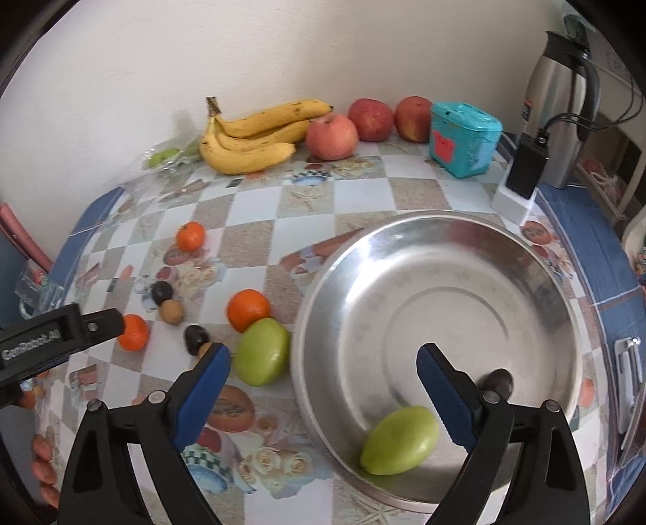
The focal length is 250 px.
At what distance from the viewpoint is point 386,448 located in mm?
109

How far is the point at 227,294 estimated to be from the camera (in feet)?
0.737

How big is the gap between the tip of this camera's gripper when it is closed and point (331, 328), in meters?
0.051

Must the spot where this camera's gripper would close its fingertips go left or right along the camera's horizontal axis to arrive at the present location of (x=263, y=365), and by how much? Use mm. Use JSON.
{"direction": "left", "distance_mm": 40}

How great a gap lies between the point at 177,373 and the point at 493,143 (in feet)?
1.425

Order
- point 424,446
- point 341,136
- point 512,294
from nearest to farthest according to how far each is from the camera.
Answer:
point 424,446 → point 512,294 → point 341,136

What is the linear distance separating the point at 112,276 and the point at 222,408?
11.08 inches

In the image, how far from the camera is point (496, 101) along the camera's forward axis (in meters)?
0.297

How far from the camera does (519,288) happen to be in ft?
0.562

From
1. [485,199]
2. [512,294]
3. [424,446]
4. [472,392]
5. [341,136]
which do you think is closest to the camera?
[472,392]

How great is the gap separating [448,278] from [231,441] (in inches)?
8.79

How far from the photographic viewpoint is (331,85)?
13.11 inches

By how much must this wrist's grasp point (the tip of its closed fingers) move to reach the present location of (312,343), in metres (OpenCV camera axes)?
(-0.008, 0.007, 0.033)

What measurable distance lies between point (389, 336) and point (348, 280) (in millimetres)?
54

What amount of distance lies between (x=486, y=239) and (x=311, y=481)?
24.2cm

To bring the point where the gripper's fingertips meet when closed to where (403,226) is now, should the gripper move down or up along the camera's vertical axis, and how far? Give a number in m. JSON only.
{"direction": "up", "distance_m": 0.080}

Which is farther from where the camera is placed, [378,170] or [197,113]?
[197,113]

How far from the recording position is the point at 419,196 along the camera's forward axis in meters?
0.255

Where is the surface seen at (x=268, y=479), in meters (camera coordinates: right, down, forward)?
(-0.038, 0.145, 0.132)

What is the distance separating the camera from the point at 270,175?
320 millimetres

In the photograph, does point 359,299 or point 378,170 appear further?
point 378,170

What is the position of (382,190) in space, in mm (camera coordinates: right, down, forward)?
(70, -101, 267)

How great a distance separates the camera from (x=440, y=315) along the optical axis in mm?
182

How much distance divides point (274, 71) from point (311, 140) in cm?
18.5

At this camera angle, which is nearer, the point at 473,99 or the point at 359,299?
the point at 359,299

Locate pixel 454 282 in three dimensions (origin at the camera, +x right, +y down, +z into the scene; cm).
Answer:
(11.5, 0.4, 19.4)

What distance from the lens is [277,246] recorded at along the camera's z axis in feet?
0.804
